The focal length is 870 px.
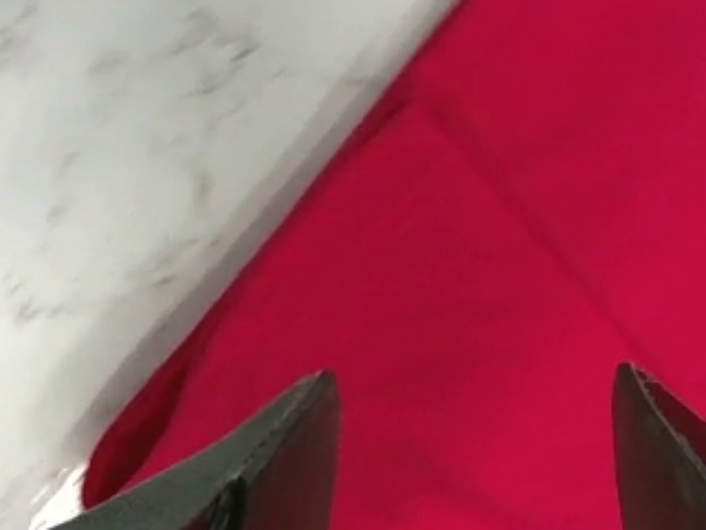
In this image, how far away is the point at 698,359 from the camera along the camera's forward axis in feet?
0.94

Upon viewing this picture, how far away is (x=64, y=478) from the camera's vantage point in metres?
0.22

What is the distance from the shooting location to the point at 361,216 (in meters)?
0.23

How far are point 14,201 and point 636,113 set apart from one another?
170 millimetres

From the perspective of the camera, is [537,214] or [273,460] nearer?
[273,460]

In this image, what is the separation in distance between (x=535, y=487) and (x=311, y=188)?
123mm

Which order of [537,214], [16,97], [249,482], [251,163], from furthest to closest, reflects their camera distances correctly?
[537,214] > [251,163] > [16,97] > [249,482]

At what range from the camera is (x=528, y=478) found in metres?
0.27

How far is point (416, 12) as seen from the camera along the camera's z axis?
0.22 metres

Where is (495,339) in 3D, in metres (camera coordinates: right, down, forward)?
(0.043, 0.022, 0.252)

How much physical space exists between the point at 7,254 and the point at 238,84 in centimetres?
6.4

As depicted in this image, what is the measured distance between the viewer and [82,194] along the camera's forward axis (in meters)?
0.21

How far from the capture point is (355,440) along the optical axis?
24.3 cm

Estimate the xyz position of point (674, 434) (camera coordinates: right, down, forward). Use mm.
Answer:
(41, 22, 104)

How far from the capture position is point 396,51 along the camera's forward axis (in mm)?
224

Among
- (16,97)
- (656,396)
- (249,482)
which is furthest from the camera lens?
(16,97)

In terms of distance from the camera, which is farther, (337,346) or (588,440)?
(588,440)

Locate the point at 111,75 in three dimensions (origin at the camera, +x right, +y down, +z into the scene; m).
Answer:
(-0.053, -0.042, 0.202)

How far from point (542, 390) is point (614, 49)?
10.5cm

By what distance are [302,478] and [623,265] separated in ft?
0.57

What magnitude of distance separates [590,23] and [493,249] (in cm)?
7.0

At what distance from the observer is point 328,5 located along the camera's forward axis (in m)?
0.21

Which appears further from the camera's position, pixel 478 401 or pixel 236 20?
pixel 478 401
